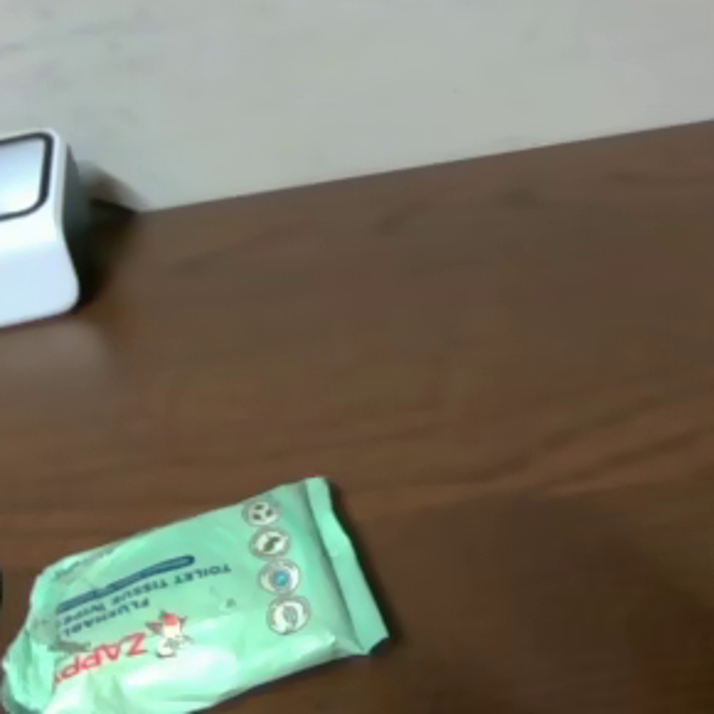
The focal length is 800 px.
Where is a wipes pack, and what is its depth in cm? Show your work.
Location: (200, 609)
Opposite edges: (3, 677), (358, 559)
Size in the image = √((358 − 3)² + (677 − 559)²) = 374 px
Physical size ≈ 12.2 cm
Distance = focal length × physical size / size in the image = 800 × 12.2 / 374 = 26.1 cm
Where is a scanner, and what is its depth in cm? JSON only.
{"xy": [3, 227], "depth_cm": 46.9}
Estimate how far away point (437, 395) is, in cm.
37.7
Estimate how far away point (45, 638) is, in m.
0.263
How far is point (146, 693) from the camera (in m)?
0.247
